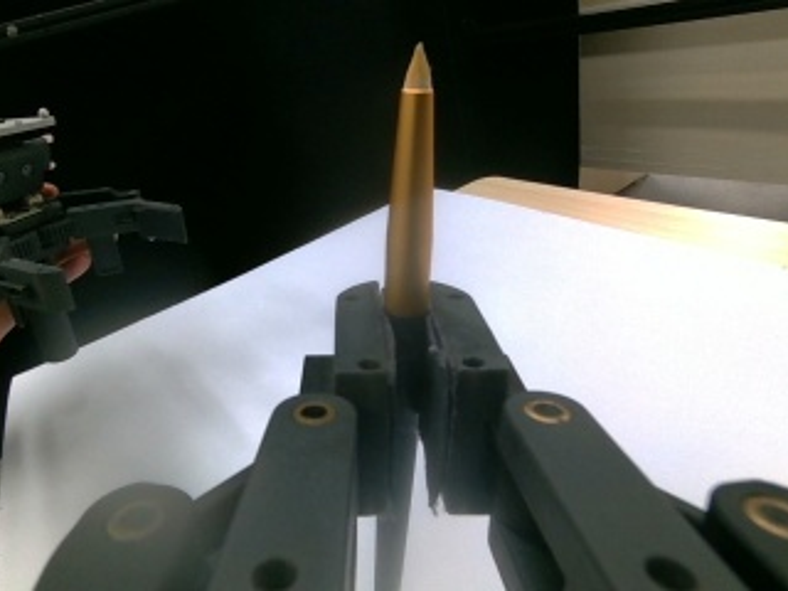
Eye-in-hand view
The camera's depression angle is 29 degrees.
